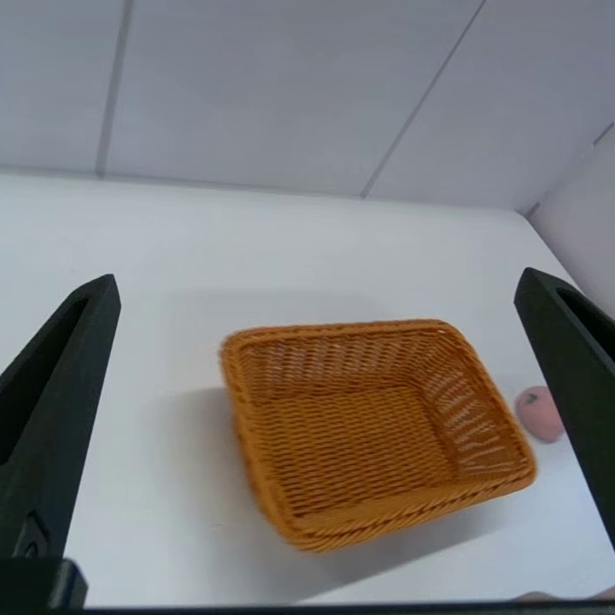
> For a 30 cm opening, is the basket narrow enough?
Yes.
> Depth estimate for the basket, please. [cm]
56.8 cm.
